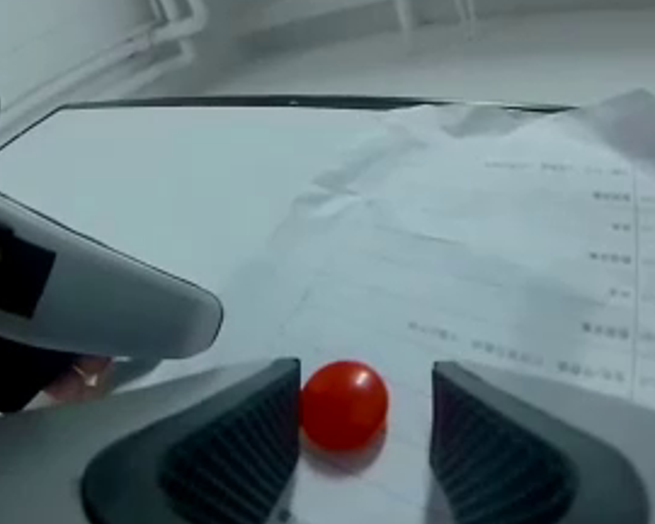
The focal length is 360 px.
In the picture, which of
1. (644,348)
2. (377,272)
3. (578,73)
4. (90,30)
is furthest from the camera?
(90,30)

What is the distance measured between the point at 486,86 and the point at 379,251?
1.035 metres

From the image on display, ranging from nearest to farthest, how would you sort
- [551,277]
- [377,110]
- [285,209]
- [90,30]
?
1. [551,277]
2. [285,209]
3. [377,110]
4. [90,30]

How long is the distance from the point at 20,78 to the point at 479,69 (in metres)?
1.924

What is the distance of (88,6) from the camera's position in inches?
53.95

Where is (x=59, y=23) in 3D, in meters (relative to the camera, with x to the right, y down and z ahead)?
(-1.309, -1.068, 1.298)

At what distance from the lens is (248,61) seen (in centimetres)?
216.4

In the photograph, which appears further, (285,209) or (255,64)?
(255,64)

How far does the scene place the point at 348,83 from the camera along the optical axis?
4.267 feet

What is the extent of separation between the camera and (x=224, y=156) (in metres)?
0.251

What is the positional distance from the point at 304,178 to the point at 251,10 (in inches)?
92.87

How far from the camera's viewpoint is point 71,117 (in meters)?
0.493

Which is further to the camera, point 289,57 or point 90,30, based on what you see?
point 289,57

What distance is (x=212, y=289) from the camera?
0.169 m

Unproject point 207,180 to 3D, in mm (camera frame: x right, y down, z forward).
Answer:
(-81, -53, 235)

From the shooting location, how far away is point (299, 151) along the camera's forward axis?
0.754 ft

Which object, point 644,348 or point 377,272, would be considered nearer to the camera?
point 644,348

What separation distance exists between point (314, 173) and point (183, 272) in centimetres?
9.1

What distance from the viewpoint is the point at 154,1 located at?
1.568 meters

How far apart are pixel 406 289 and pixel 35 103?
191.8cm

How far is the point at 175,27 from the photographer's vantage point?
1.536 m

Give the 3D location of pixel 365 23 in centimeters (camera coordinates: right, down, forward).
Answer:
(20.6, -137.0, 181.5)

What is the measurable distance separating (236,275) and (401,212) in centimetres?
8.3
